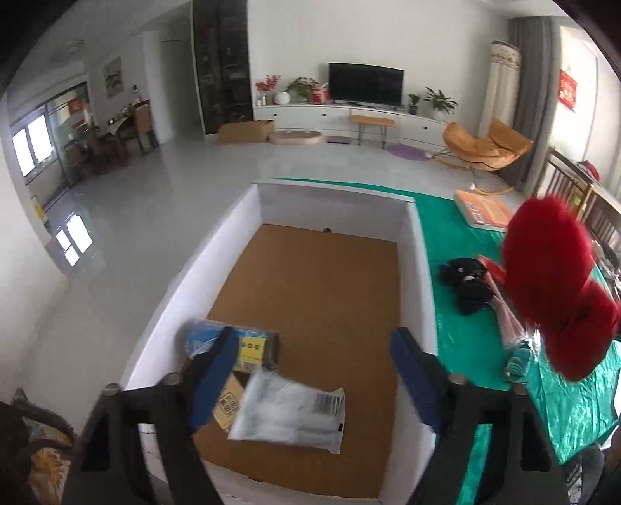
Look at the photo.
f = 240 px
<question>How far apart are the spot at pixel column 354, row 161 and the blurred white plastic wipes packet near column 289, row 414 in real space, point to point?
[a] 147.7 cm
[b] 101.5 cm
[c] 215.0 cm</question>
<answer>c</answer>
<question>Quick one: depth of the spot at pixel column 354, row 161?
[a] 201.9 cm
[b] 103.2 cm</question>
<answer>a</answer>
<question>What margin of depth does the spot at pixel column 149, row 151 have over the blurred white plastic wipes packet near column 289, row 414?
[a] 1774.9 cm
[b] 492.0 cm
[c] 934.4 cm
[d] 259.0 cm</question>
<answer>d</answer>
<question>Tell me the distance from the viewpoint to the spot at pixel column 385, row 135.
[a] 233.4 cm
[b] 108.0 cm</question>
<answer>a</answer>
